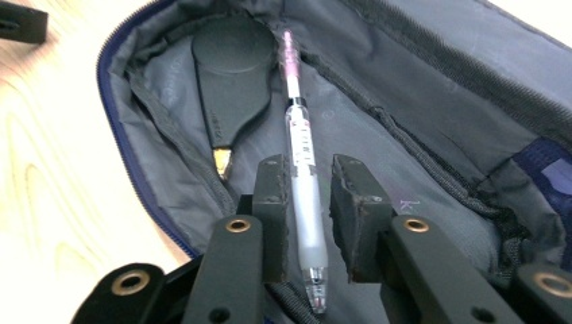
### In this image, which is closer: the surface at (560,200) or the surface at (484,184)?
the surface at (560,200)

### In this image, which is closer: the surface at (501,135) or the surface at (104,261)?
the surface at (501,135)

### In this image, which is closer: the surface at (200,96) or the surface at (540,132)?
the surface at (540,132)

